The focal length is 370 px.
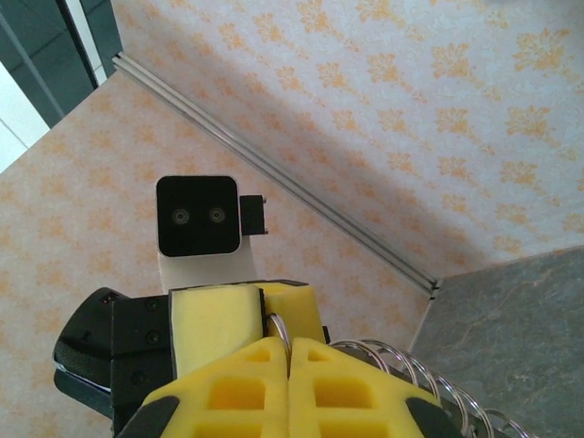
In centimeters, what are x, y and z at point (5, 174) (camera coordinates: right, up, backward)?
(-60.1, 9.3, -76.4)

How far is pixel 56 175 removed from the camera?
0.789 m

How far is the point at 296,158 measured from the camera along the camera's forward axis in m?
0.837

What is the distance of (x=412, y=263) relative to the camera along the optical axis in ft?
2.999

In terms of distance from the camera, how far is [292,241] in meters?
0.883

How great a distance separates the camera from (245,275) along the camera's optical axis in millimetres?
194

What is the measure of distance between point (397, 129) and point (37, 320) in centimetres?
75.7

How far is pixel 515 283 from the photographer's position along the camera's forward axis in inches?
25.02

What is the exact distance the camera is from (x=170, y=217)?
0.181 m

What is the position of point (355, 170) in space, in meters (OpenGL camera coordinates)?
(0.129, 0.098, -0.748)

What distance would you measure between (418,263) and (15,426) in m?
0.883

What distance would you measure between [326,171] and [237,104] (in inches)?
9.47

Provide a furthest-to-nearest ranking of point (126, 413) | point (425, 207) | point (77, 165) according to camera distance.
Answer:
point (77, 165)
point (425, 207)
point (126, 413)

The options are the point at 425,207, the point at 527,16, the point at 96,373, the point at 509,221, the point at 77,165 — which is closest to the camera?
the point at 96,373

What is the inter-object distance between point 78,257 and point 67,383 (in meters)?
0.595

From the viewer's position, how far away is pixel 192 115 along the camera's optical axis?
885 millimetres

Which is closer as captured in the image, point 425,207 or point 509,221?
point 509,221

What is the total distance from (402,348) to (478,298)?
258 mm

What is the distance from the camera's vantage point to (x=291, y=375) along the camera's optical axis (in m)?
0.071

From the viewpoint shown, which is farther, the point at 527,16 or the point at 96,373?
the point at 527,16

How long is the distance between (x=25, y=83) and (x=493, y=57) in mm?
2751

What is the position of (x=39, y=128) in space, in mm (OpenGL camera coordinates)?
(-1656, 593, -2386)

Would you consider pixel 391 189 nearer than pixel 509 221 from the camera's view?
No
